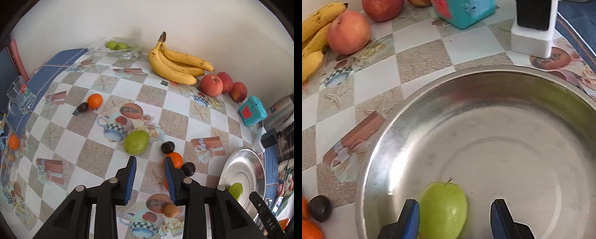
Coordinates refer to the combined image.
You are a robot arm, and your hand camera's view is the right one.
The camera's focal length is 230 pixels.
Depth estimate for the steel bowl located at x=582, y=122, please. 7.1 inches
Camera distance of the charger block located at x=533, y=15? 8.6 inches
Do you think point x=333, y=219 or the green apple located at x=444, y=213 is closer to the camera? the green apple located at x=444, y=213
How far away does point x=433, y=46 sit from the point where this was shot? 11.7 inches
